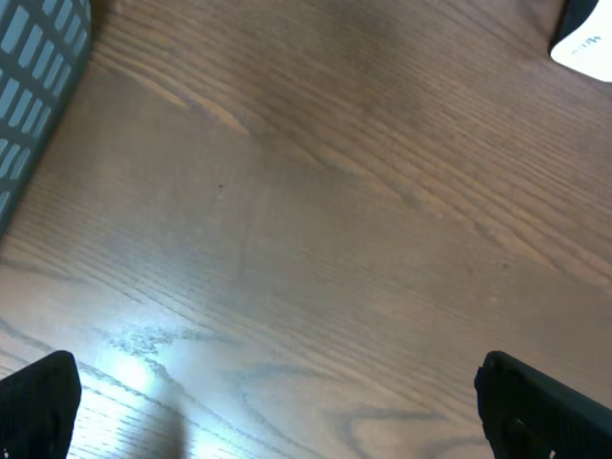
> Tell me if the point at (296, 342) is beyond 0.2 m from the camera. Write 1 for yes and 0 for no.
1
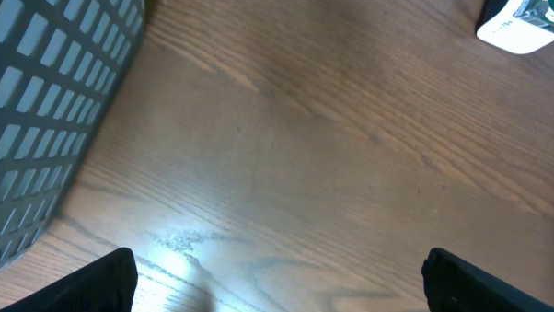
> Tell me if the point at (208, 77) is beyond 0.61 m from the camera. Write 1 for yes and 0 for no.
0
